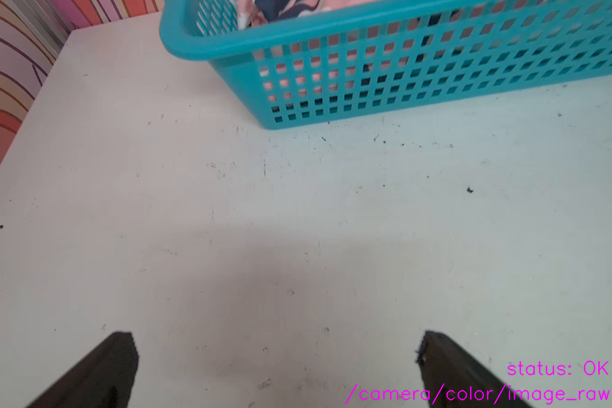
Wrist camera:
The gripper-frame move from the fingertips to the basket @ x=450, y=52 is 11.1 cm to the right, 6.8 cm up and 14.2 cm forward.
